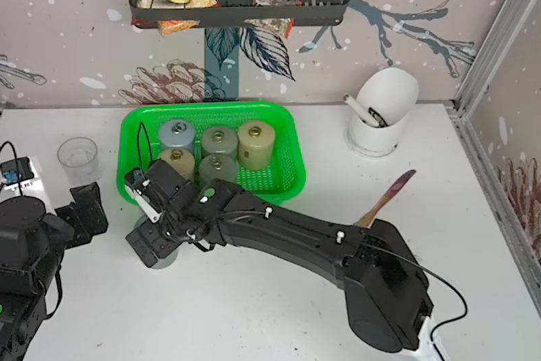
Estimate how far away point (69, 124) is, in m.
1.214
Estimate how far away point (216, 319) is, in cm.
89.3
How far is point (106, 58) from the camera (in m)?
1.179
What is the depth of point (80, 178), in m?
1.064
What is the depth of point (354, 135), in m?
1.105
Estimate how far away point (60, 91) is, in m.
1.234
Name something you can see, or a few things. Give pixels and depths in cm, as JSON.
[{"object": "white utensil handle", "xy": [365, 116], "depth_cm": 106.1}]
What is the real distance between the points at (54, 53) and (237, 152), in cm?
48.9
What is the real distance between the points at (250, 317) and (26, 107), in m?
0.769
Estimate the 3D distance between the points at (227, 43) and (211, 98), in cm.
16.0
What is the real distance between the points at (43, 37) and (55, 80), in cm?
12.2
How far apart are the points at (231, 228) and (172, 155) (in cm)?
39.5
